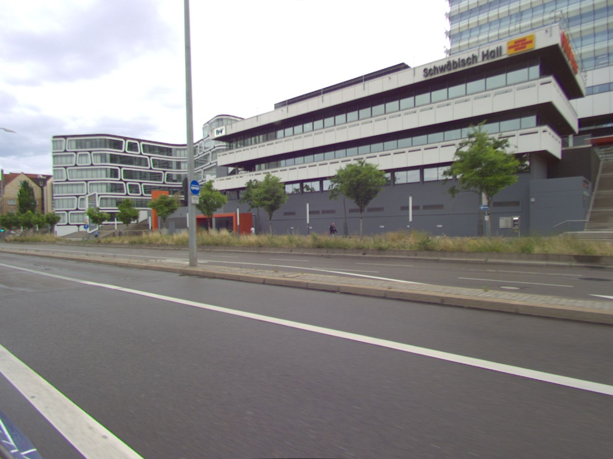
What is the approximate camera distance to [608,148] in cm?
5797

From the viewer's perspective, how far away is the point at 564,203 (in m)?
32.8

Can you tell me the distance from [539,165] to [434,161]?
966cm

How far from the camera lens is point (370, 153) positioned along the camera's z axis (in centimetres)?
5386

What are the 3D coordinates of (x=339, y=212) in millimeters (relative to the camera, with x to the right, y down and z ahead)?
(4243, -2230, 49969)

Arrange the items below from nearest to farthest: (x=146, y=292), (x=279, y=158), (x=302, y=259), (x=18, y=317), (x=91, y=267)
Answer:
(x=18, y=317), (x=146, y=292), (x=91, y=267), (x=302, y=259), (x=279, y=158)

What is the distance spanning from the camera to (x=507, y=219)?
36.9 meters

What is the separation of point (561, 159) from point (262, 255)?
1279 inches

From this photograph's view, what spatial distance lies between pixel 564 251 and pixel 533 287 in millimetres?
8156

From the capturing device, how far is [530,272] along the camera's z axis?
14.6 m

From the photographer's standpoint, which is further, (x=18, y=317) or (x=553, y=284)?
(x=553, y=284)

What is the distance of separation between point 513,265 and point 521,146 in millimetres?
22414

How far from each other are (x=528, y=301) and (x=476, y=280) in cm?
503

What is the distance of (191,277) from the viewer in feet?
44.3

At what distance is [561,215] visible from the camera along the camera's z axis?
33.0 m

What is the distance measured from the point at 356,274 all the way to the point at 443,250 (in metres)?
7.02

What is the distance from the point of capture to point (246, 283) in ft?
37.7

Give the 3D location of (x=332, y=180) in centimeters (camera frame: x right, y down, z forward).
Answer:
(301, -555, 4419)

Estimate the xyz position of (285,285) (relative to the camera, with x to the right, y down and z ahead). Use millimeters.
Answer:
(-571, 1496, 10430)

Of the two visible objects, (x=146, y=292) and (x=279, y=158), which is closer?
(x=146, y=292)

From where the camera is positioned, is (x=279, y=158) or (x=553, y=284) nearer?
(x=553, y=284)

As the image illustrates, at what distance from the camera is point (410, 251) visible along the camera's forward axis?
2123 cm

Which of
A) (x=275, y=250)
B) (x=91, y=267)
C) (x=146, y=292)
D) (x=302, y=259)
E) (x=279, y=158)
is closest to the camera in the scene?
(x=146, y=292)
